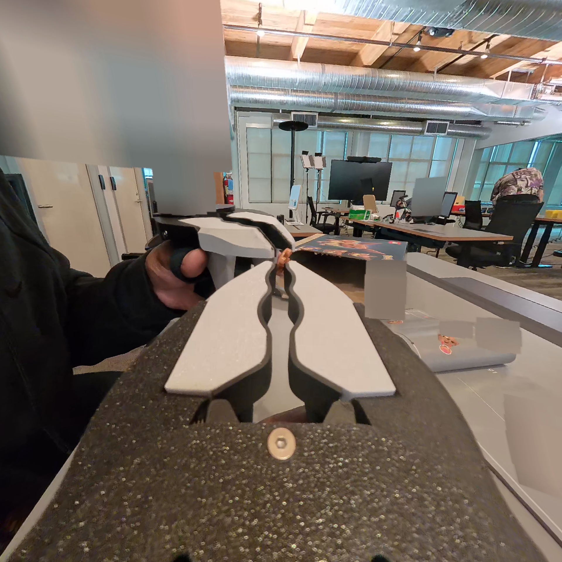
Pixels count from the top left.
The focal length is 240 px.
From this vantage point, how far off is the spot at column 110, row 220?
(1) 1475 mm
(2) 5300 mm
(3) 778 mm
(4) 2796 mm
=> (4) 2796 mm
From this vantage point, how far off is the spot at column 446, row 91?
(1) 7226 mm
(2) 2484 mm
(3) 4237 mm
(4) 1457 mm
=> (3) 4237 mm
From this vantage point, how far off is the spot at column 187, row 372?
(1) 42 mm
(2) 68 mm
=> (2) 68 mm
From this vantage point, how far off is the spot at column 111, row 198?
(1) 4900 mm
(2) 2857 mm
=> (2) 2857 mm
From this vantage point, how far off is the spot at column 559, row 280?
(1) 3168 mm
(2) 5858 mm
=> (1) 3168 mm
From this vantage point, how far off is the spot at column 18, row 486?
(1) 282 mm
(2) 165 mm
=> (2) 165 mm
